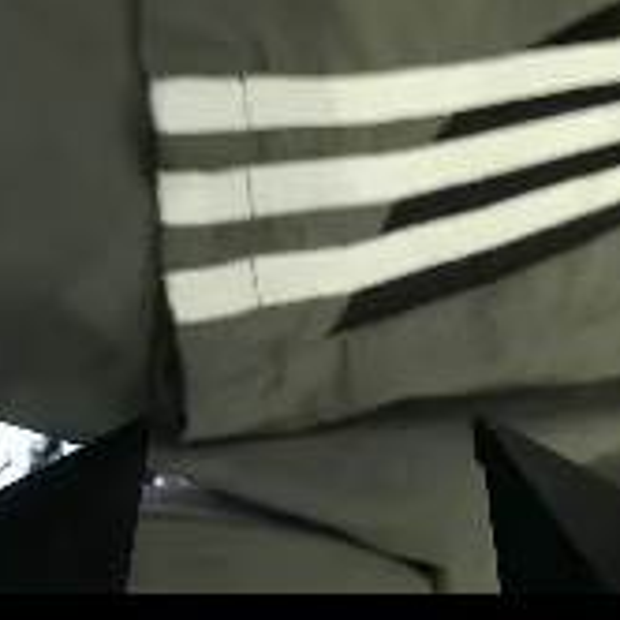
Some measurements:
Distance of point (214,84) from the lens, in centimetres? Point (214,84) sits about 18.6 cm away.
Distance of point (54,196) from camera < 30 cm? Yes
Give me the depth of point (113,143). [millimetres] About 174 mm.
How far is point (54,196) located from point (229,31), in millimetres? Best guess: 50 mm.
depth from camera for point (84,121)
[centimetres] The camera is 17.0 cm from point (84,121).
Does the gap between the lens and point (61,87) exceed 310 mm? No
